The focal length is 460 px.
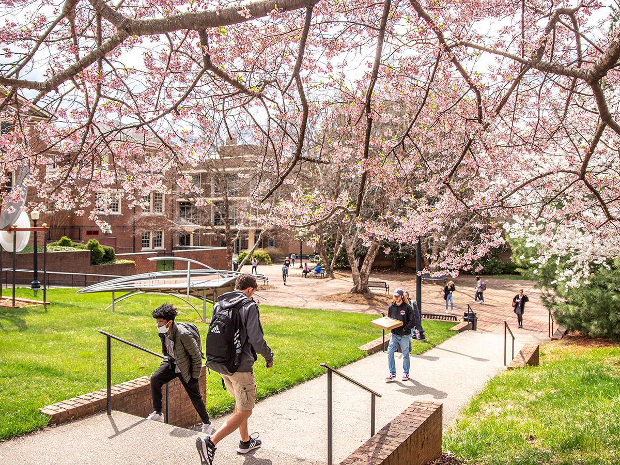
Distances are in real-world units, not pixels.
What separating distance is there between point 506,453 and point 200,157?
6.16 meters

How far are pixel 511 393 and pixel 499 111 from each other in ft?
15.1

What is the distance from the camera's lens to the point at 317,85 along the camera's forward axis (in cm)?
664

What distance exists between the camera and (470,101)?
726 centimetres

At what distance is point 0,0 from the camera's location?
223 inches

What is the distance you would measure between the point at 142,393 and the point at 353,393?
3495 mm

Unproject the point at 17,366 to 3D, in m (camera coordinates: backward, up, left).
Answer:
(-7.13, -2.02, 4.41)

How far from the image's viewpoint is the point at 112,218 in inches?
1379

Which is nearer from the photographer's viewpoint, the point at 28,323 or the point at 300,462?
the point at 300,462

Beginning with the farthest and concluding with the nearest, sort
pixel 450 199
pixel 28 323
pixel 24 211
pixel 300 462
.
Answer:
pixel 24 211 > pixel 28 323 > pixel 450 199 > pixel 300 462

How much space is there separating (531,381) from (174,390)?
6393 mm

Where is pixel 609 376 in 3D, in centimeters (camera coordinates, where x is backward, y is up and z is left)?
(-824, -263, -546)

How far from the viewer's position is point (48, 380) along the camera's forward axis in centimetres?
663

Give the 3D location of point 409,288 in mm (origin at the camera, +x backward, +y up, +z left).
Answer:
(-28301, -3453, -6172)

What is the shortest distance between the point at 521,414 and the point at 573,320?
36.2ft

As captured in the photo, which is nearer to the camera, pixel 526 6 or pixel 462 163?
pixel 526 6

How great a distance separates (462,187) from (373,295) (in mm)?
14224

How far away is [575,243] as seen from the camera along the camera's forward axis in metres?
12.1

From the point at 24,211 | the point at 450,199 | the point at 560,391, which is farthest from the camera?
the point at 24,211

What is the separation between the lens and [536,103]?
8.38m

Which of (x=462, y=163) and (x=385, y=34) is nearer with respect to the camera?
(x=385, y=34)

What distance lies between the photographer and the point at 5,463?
4249mm

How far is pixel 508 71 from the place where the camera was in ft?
22.1
